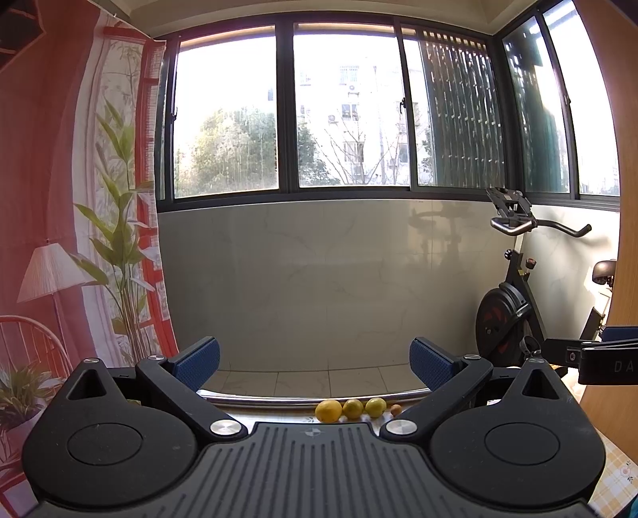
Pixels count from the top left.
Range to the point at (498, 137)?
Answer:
1.62 meters
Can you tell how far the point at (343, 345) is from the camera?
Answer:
1.68 meters
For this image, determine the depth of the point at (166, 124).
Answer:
1.56 meters
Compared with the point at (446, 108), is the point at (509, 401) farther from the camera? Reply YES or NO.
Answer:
NO
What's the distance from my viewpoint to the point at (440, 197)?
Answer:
1.55 meters
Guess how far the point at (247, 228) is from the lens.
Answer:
1.56 meters
